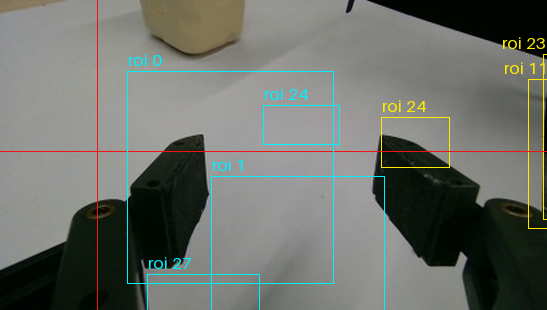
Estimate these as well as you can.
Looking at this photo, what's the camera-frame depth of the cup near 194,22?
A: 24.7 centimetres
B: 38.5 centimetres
A

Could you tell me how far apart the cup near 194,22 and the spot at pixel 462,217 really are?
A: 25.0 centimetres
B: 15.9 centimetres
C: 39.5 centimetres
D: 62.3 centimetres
A

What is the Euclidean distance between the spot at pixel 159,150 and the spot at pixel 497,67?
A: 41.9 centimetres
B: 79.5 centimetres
A

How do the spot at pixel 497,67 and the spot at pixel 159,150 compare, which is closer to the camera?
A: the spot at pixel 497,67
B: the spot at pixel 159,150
B

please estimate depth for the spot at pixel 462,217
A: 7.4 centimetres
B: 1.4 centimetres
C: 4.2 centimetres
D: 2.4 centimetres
A

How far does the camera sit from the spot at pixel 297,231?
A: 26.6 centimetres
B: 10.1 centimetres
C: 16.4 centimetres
C

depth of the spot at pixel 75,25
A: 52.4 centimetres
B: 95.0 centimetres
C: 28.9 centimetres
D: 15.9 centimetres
C

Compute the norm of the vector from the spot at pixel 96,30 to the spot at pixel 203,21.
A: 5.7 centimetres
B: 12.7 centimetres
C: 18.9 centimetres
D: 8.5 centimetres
B

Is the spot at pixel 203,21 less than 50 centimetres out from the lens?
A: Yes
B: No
A

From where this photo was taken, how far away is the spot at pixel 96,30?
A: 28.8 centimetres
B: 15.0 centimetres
A

